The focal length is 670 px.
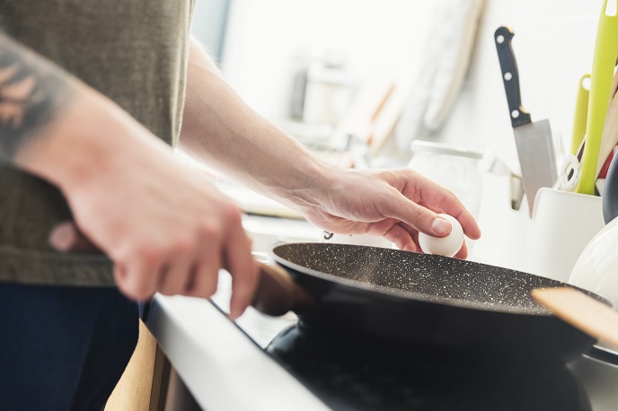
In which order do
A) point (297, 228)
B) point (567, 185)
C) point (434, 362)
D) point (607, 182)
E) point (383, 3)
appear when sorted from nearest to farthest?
point (434, 362)
point (607, 182)
point (567, 185)
point (297, 228)
point (383, 3)

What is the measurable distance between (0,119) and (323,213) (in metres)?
0.51

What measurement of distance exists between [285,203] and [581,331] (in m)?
0.40

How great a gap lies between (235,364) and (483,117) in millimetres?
1123

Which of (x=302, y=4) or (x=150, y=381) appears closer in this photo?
(x=150, y=381)

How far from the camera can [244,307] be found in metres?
0.40

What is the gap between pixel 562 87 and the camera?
114cm

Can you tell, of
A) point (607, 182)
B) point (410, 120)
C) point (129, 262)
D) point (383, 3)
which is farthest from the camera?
point (383, 3)

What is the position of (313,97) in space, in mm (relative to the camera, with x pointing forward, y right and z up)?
(2102, 13, 342)

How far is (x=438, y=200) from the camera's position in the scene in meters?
0.80

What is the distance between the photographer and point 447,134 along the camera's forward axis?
1599mm

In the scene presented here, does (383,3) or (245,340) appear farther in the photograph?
(383,3)

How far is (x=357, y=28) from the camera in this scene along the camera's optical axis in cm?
223

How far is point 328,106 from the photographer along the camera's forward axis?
2.09 meters

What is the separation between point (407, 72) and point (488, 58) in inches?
14.3

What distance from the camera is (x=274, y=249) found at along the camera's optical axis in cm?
56

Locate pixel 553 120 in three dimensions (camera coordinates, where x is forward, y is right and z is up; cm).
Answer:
(116, 43, 15)

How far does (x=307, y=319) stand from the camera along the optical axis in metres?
0.49

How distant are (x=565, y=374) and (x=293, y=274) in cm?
23

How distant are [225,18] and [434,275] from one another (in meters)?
2.10

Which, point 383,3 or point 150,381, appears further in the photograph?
point 383,3

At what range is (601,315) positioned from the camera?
392 mm

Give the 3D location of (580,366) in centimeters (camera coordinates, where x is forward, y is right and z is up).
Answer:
(57, 23, -14)
